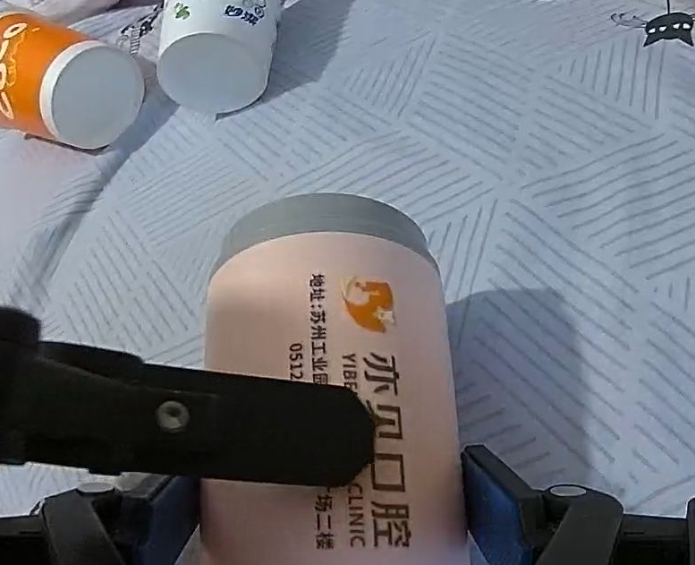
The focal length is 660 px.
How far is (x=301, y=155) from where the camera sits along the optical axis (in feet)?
0.91

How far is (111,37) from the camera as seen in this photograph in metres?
0.45

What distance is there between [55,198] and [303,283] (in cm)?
27.2

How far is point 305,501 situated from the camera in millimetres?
108

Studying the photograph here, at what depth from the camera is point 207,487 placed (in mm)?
118

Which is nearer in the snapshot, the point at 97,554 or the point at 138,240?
the point at 97,554

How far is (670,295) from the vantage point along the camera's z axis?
17.4 cm

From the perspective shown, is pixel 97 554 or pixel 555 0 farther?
pixel 555 0

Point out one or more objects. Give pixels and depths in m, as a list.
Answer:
- bed sheet (683, 317): 0.169 m

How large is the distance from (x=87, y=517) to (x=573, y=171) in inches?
7.21

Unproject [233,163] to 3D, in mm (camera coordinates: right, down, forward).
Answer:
(-52, -54, 297)

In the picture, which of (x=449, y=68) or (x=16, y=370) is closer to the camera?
(x=16, y=370)

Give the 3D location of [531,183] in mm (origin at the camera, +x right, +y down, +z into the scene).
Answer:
(62, -34, 217)

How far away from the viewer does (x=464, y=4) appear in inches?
11.39

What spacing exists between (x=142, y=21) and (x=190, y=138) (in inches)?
6.28

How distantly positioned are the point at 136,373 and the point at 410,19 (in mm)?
257

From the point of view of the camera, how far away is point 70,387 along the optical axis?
81 mm

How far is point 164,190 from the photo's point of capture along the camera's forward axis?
1.019 ft
